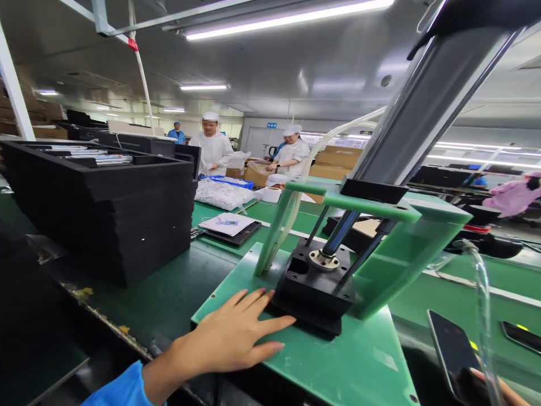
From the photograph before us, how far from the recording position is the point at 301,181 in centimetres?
30.1

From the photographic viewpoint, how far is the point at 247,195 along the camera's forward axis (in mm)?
1093

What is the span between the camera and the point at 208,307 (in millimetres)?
282

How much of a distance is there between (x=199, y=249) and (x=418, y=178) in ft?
23.613

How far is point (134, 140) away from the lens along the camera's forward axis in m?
0.885

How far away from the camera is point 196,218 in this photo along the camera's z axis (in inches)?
29.91

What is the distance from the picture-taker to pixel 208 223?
2.312 ft

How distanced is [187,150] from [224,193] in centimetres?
50.5

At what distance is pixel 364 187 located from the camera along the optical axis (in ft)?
0.781

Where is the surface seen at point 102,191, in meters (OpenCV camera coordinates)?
(-0.267, -0.025, 0.234)

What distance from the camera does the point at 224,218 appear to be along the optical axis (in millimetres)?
783

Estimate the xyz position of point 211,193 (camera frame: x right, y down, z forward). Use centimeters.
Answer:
(-33.9, -7.3, 96.4)

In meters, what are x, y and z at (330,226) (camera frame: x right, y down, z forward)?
(0.277, 0.148, 0.909)

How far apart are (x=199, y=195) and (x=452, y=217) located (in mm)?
941

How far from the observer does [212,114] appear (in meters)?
1.548
